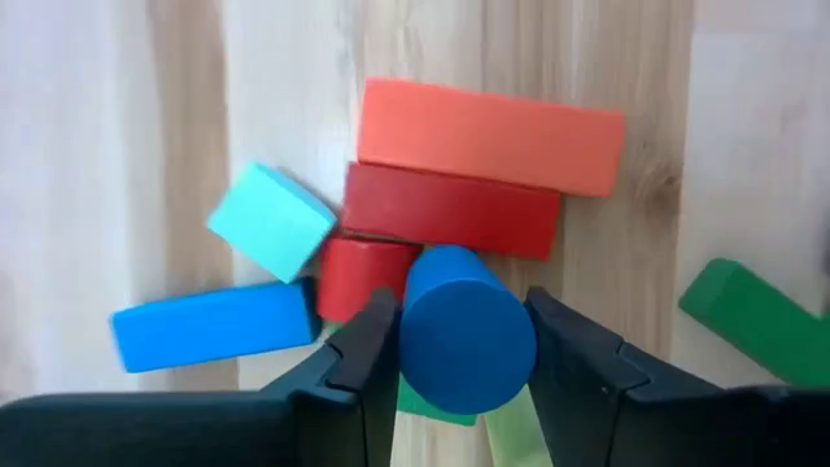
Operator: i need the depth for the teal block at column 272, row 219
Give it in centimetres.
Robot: 14.7 centimetres
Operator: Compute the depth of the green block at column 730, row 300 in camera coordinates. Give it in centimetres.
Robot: 14.9 centimetres
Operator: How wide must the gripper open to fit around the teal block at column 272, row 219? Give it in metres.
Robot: 0.036 metres
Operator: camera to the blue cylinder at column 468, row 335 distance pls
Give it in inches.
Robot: 3.5 inches
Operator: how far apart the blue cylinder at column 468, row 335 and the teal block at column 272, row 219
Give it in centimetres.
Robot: 8.9 centimetres
